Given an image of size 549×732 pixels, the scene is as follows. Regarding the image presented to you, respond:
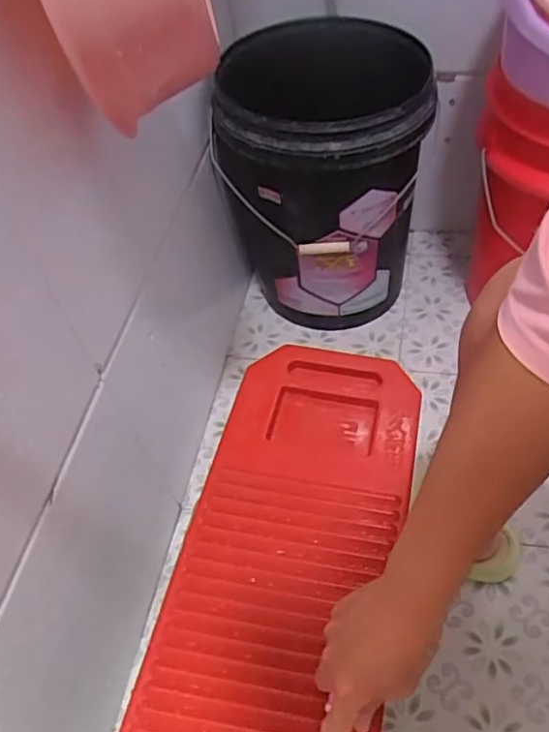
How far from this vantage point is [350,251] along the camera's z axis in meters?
0.936

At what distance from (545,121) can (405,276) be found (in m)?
0.432

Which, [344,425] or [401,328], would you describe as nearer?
[344,425]

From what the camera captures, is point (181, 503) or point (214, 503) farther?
point (181, 503)

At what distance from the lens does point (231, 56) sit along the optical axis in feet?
3.109

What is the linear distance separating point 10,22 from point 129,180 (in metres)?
0.320

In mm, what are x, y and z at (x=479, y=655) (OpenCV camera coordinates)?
(259, 364, 655)

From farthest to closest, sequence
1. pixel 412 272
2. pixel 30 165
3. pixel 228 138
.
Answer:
pixel 412 272 → pixel 228 138 → pixel 30 165

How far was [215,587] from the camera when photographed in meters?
0.480

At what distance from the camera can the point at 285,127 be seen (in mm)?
814

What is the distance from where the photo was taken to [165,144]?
0.855 m

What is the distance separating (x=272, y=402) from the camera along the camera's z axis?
0.631 m

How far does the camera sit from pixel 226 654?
1.454ft

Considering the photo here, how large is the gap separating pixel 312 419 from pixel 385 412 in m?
0.080

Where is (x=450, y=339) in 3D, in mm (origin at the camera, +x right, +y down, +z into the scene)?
(321, -43, 1031)

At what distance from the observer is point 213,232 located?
106.3 centimetres

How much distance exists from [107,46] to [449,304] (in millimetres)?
784

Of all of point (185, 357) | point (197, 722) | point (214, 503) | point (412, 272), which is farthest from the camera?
point (412, 272)

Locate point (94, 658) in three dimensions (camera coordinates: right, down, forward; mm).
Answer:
(-224, 368, 697)

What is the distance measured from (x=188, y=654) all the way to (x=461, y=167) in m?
1.046

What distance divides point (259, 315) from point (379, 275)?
0.833 feet

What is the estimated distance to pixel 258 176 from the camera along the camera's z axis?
89.9 cm

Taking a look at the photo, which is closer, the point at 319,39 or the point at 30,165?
the point at 30,165
